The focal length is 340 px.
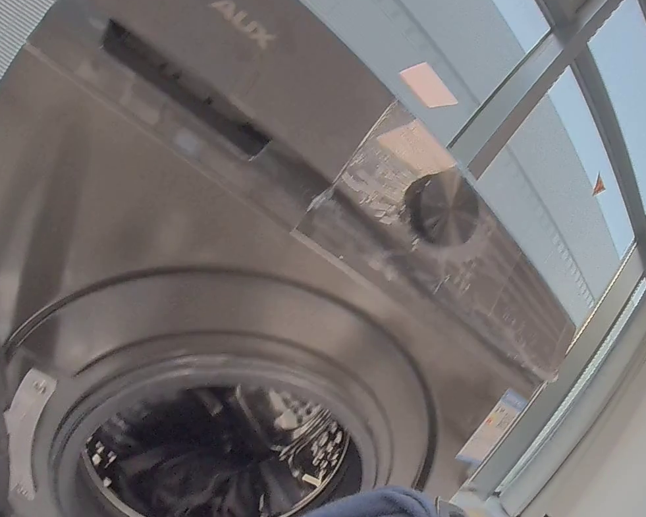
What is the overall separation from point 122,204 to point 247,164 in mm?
78

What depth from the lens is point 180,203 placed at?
0.693 ft

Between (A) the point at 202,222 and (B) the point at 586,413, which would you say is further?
(B) the point at 586,413

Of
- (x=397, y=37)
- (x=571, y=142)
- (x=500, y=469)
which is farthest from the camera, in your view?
(x=500, y=469)

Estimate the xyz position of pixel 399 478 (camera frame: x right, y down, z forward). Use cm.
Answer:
(7.7, 25.1, 33.3)

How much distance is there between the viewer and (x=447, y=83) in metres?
1.057

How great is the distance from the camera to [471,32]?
1.023 m

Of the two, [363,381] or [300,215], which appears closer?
[300,215]

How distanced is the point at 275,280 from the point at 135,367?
118 millimetres

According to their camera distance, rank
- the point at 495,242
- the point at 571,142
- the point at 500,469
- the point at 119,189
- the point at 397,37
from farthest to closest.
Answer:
the point at 500,469
the point at 571,142
the point at 397,37
the point at 495,242
the point at 119,189

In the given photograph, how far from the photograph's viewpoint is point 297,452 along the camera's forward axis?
617 millimetres

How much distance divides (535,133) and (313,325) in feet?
4.412

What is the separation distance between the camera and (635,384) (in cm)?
156.0

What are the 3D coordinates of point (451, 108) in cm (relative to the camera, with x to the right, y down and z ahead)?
(40.6, -52.8, 108.8)

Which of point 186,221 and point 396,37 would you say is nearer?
point 186,221

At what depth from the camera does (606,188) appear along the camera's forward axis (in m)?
1.411

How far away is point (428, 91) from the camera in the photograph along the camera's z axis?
1.048 meters

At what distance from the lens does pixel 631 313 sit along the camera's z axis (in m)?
1.642

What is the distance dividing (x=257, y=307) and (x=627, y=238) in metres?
2.370

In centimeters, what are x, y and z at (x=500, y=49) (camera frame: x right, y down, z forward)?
(58.7, -80.2, 107.2)

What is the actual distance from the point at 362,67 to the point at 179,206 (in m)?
0.142

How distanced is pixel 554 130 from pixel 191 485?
1623 millimetres

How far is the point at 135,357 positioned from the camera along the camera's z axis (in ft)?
0.755
